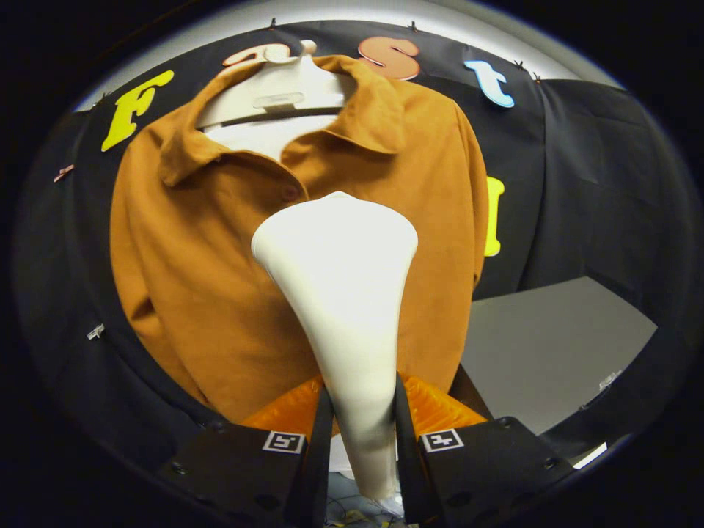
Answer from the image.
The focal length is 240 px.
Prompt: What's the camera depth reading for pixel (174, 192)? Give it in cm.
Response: 16.7

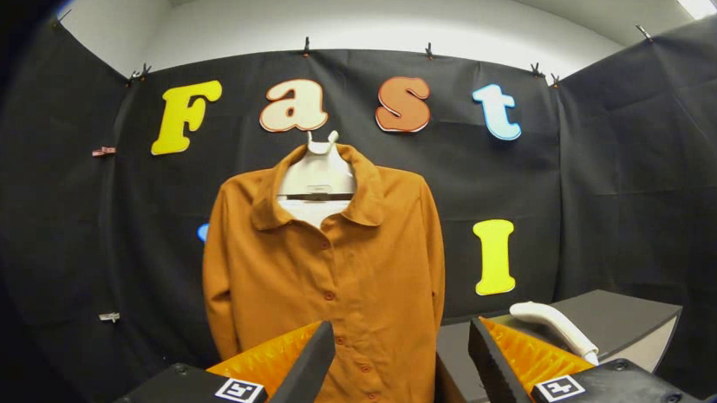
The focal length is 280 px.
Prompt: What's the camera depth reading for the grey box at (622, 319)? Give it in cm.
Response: 34.6

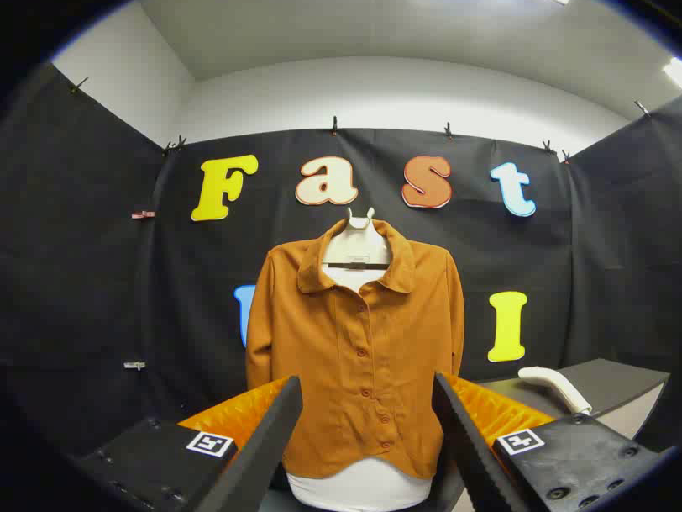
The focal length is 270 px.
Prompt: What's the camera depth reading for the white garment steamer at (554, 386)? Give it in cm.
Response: 36.9

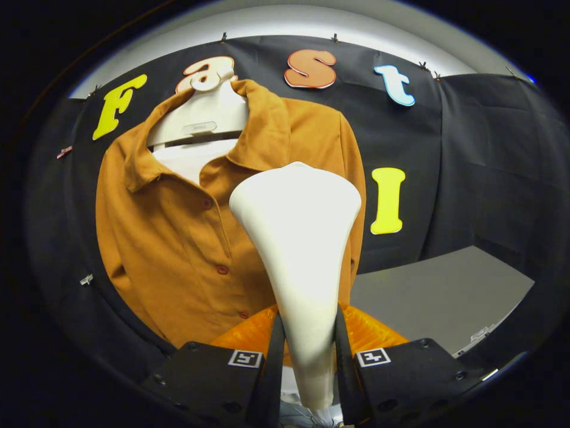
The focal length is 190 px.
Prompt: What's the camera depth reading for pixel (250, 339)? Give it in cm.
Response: 8.4

